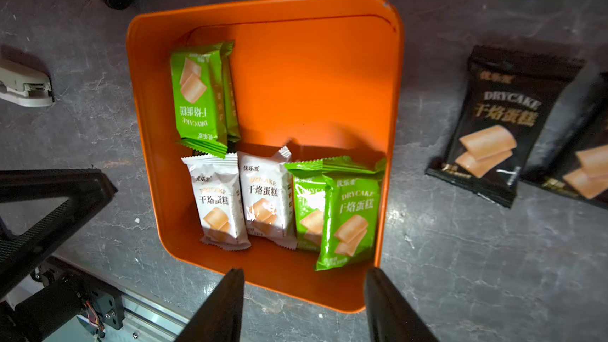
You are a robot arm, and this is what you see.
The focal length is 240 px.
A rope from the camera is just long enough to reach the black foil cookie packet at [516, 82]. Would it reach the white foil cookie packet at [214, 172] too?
no

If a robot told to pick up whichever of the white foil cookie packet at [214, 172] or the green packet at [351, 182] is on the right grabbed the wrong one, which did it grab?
the white foil cookie packet

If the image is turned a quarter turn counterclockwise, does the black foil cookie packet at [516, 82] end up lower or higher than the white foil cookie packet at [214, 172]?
higher

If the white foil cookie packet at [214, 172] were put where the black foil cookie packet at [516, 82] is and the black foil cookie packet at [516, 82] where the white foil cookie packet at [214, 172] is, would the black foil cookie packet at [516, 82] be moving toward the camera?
no

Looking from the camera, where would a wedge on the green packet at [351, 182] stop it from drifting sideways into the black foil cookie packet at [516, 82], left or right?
right

